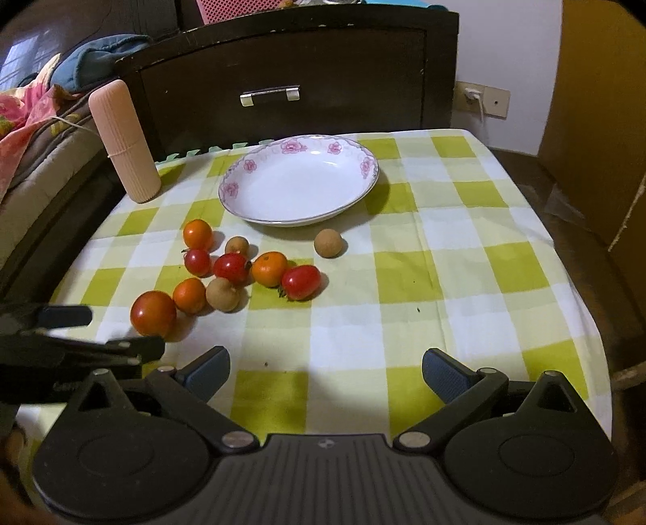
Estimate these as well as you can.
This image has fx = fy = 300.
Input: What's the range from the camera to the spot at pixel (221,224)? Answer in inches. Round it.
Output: About 13in
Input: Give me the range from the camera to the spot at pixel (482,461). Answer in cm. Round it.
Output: About 5cm
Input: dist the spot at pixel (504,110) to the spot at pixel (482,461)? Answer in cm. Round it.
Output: About 95cm
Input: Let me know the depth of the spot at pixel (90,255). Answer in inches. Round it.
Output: About 12in
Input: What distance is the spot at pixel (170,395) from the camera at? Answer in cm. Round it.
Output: About 7cm
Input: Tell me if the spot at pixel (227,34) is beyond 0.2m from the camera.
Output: Yes
